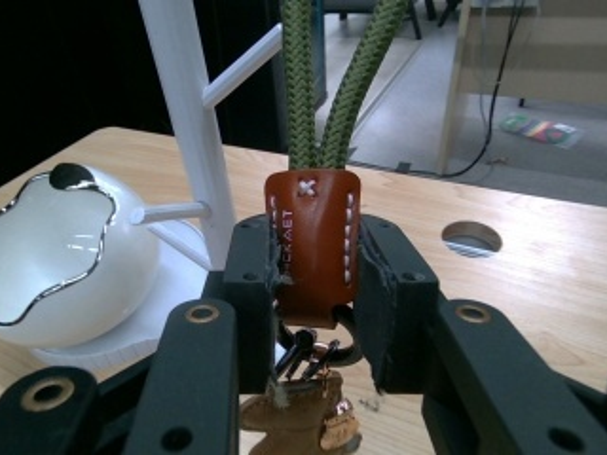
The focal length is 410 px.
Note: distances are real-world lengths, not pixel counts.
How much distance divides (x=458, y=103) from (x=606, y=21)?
45.9cm

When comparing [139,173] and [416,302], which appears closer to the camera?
[416,302]

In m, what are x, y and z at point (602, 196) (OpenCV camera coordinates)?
(1.013, -0.107, 1.452)

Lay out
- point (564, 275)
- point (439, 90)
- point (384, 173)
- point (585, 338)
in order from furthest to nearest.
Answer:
point (439, 90)
point (384, 173)
point (564, 275)
point (585, 338)

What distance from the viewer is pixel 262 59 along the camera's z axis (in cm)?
15.4

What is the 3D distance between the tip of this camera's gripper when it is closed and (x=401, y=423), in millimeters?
187

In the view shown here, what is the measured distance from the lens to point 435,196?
16.81 inches

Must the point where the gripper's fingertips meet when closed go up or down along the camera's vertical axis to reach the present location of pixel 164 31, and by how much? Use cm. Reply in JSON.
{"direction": "up", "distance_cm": 8.1}

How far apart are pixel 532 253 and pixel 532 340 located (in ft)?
0.304

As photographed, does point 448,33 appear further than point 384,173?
Yes

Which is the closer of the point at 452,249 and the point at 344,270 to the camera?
the point at 344,270

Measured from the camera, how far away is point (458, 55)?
1.297 metres

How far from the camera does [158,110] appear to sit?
1.424 metres

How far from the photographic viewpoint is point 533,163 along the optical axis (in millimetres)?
1629

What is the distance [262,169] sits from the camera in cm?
48.8

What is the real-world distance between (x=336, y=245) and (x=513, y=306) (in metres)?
0.274

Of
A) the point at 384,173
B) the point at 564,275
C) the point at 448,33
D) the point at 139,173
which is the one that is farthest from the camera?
the point at 448,33

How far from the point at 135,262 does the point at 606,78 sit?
143.4 cm

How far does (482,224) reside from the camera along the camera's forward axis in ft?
1.276

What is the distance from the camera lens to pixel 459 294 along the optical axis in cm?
32.5

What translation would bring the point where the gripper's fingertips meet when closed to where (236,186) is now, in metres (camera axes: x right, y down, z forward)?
(-0.079, -0.053, 0.350)

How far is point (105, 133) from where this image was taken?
60.0cm

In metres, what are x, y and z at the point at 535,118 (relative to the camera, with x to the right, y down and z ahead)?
(1.044, -0.492, 1.910)

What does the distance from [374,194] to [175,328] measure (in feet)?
1.268

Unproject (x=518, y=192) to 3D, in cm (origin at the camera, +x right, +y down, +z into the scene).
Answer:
(76.0, -12.5, 150.0)

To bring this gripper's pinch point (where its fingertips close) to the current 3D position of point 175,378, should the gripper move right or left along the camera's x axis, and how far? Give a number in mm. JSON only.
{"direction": "left", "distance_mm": 20}

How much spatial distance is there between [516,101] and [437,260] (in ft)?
6.679
